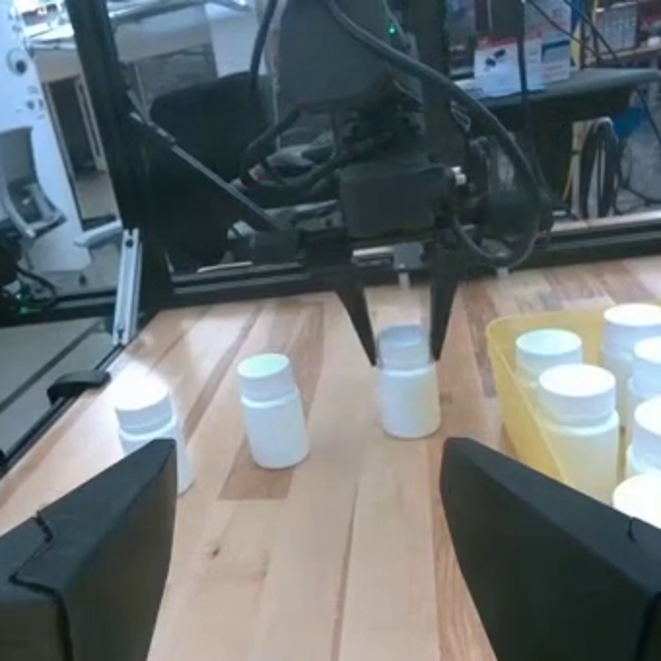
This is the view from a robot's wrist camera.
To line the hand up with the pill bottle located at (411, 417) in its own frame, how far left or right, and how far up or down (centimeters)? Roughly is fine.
Right by 10 centimeters and down by 13 centimeters

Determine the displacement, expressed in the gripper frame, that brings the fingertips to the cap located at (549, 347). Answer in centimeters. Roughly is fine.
Right by 16 centimeters, down by 7 centimeters and forward by 24 centimeters

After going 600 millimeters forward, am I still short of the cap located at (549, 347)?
No

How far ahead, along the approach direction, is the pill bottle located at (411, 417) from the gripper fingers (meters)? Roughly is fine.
Roughly 0.29 meters

